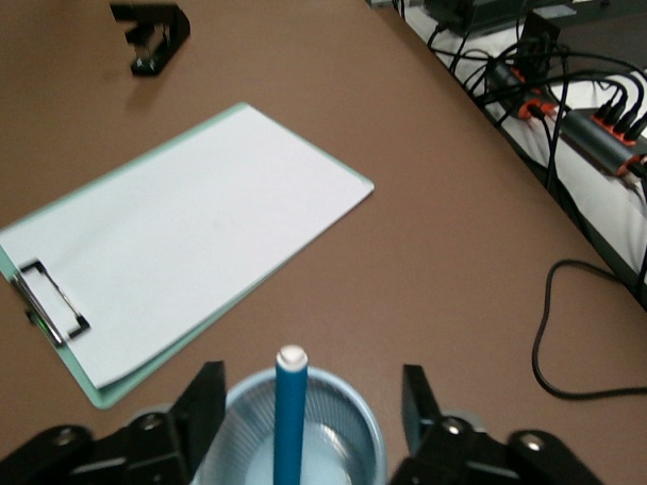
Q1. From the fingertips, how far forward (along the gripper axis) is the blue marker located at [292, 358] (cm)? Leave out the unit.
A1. 3.0

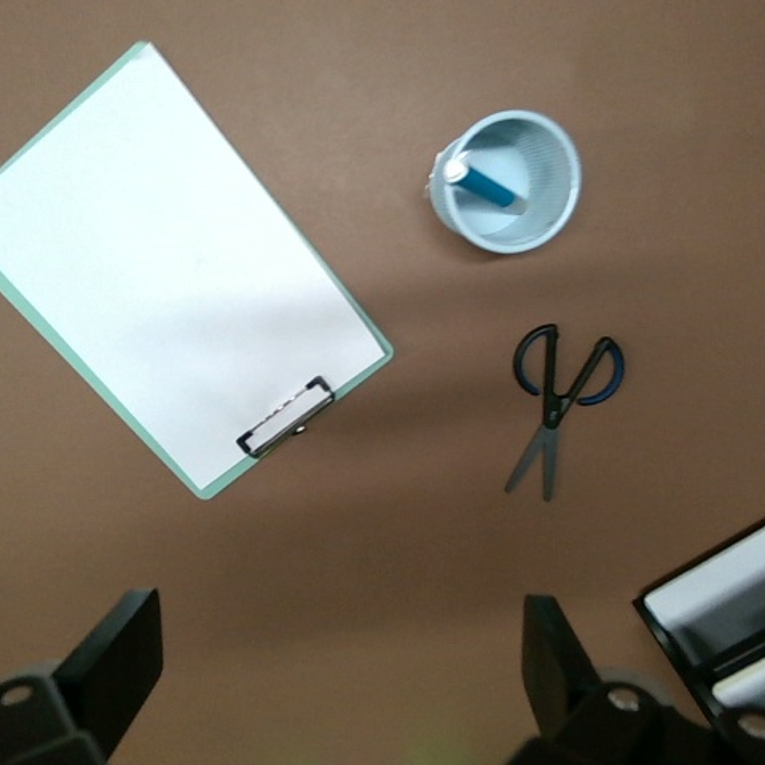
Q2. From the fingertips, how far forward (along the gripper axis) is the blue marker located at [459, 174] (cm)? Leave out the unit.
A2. 23.7

